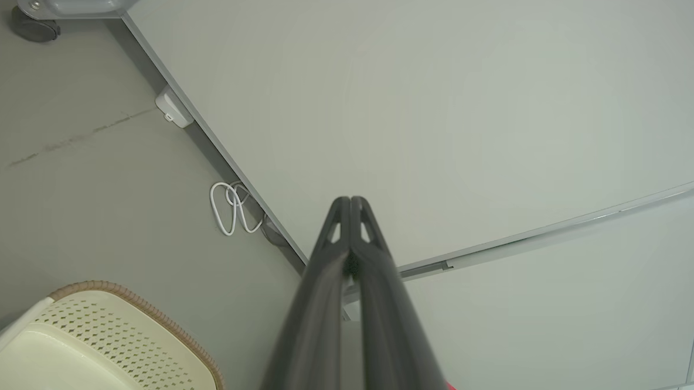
So is the surface at (66, 127) further from the camera than 0.3 metres, would you say? Answer yes or no.
yes
Distance from the surface at (296, 276) to the surface at (182, 174)? I need it in metres.
0.510 metres
Seen from the camera, which is farther off, the surface at (456, 261) or the surface at (182, 174)?
the surface at (456, 261)
Estimate the real-world distance between the surface at (66, 127) and the surface at (528, 373). I need it in metres.
1.755 metres
camera to the surface at (528, 373) distance pls
I need it in metres.
1.235 metres
